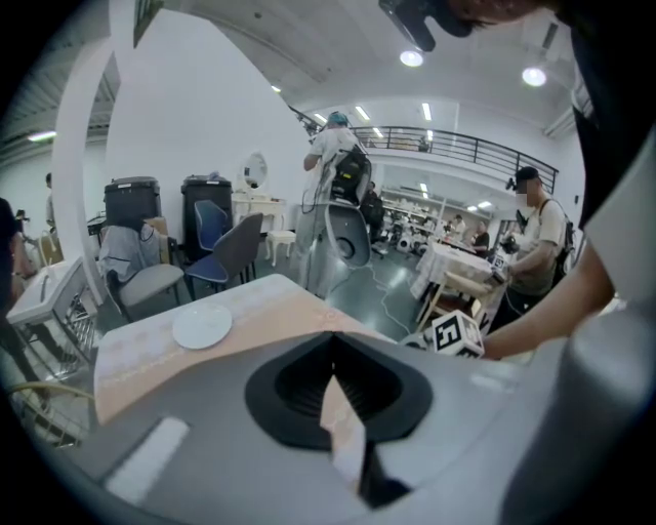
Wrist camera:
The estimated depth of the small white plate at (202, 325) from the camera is 30 cm.
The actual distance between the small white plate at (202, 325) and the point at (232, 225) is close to 173 cm.
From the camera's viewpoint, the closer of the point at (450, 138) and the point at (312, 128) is the point at (450, 138).
